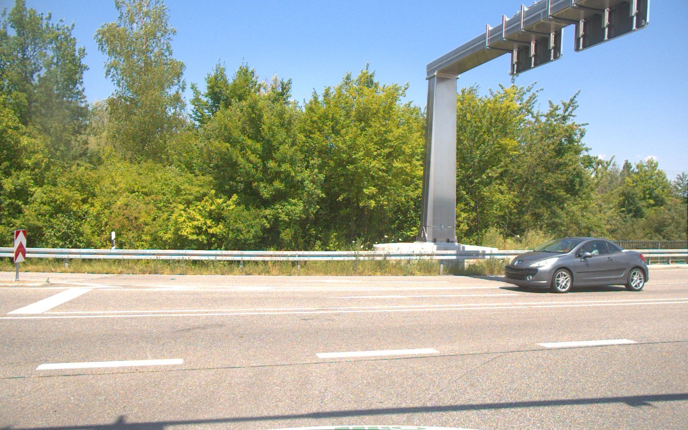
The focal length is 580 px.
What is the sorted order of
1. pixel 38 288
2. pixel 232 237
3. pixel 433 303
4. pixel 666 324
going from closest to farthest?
pixel 666 324 < pixel 433 303 < pixel 38 288 < pixel 232 237

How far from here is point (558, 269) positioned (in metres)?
14.7

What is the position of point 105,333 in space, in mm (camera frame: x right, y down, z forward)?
(-3330, 1583, 7900)

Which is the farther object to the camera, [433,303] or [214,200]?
[214,200]

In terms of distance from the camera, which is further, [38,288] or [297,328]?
[38,288]

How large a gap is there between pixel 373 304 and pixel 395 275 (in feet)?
30.2

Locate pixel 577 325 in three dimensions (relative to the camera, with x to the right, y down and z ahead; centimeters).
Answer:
(358, 171, 912)

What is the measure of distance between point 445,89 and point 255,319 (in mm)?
16673

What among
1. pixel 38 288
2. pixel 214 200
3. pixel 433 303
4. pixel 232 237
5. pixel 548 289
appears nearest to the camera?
pixel 433 303

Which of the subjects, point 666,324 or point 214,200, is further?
point 214,200

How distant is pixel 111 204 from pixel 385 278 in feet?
39.6

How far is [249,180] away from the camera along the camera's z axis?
2165 centimetres

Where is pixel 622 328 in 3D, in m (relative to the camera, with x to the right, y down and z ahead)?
(4.22, 1.72, 8.93)

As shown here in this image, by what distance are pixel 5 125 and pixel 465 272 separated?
59.3ft

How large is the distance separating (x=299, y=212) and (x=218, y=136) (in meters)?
4.77

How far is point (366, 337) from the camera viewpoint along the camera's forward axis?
7.82m

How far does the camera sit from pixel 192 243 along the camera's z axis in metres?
22.0

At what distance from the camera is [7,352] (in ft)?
21.5

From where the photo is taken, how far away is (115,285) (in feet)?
48.7

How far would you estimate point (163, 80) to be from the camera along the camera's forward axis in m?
30.8

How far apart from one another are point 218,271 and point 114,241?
227 inches

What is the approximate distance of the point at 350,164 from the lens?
2444 centimetres

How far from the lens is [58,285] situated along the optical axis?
46.6 feet
